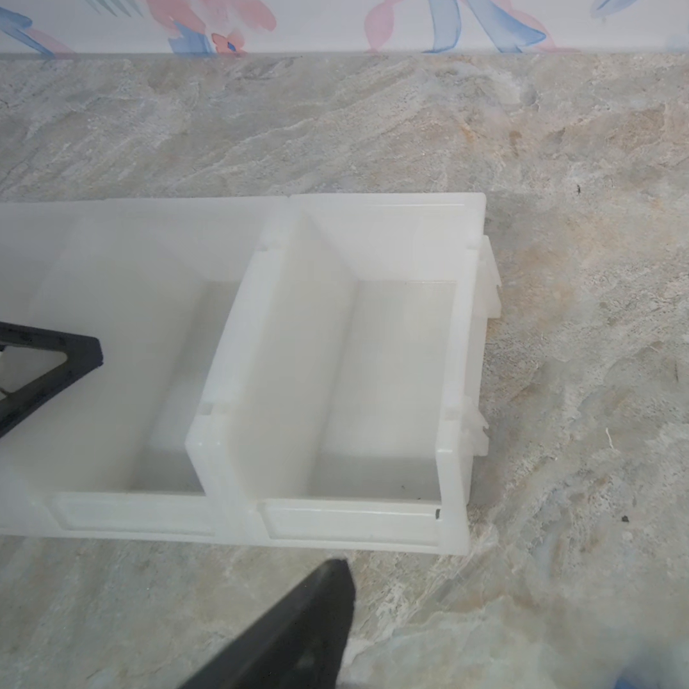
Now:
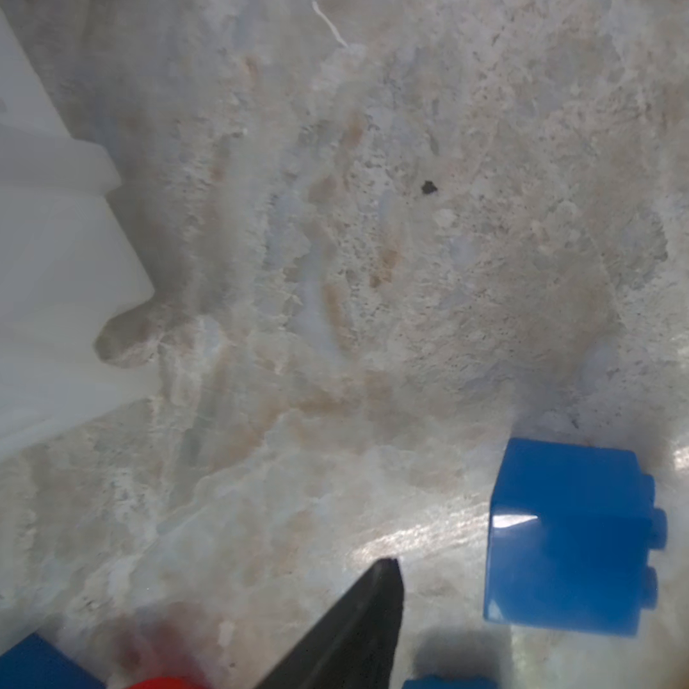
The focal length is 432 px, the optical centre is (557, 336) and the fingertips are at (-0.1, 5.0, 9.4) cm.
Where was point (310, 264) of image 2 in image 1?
[556, 526]
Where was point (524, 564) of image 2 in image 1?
out of view
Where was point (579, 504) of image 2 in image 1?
out of view
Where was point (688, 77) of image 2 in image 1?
out of view
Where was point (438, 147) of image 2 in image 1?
[636, 504]
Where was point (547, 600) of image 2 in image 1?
out of view
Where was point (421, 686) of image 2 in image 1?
out of view
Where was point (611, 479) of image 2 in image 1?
out of view
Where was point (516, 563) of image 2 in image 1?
out of view
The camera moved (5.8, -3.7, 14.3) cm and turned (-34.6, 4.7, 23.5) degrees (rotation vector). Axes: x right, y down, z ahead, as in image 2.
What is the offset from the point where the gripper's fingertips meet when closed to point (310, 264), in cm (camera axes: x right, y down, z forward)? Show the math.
In image 1: (556, 526)
Lens distortion: small
Without the rotation = (556, 526) rotated by (34.6, -4.7, -23.5) degrees = (540, 253)
Parallax in x = 540 - 310 = 230 px
Pixels from centre = 540 - 557 = -17 px
Depth = (focal length * move right - pixels from centre * move ahead) / parallax = (432 * 5.8 - (-17) * 14.3) / 230 = (2505.6 - (-243.1)) / 230 = 2748.7 / 230 = 12.0 cm
Right of the camera = (x - centre x) * depth / focal length = (310 - 557) * 12.0 / 432 = -6.9 cm
Down from the camera = (y - centre y) * depth / focal length = (264 - 336) * 12.0 / 432 = -2.0 cm
Offset = (right, down, depth) - fingertips = (-6.9, -2.0, 12.0) - (-0.1, 5.0, 9.4) = (-6.8, -7.0, 2.6) cm
Between the fingers? no
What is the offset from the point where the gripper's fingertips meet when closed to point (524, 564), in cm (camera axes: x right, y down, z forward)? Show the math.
In image 1: out of view, so can't triangulate
Estimated depth ≈ 10.3 cm
Right of the camera ≈ -0.8 cm
Down from the camera ≈ 5.1 cm
Offset = (right, down, depth) - fingertips = (-0.8, 5.1, 10.3) - (-0.1, 5.0, 9.4) = (-0.7, 0.1, 0.9) cm
Between the fingers? maybe
